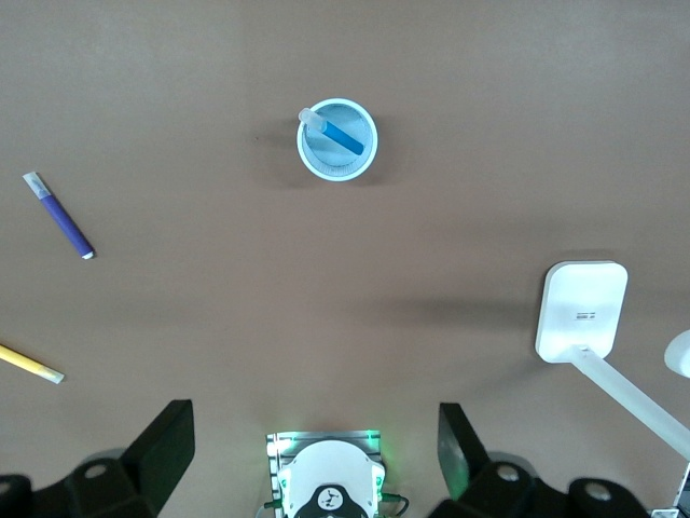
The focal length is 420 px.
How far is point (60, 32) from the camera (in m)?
0.508
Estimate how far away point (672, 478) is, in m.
0.767
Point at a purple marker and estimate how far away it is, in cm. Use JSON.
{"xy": [49, 200], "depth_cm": 56.5}
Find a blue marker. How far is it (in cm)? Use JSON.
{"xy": [309, 118], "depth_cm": 45.2}
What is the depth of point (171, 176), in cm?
56.7
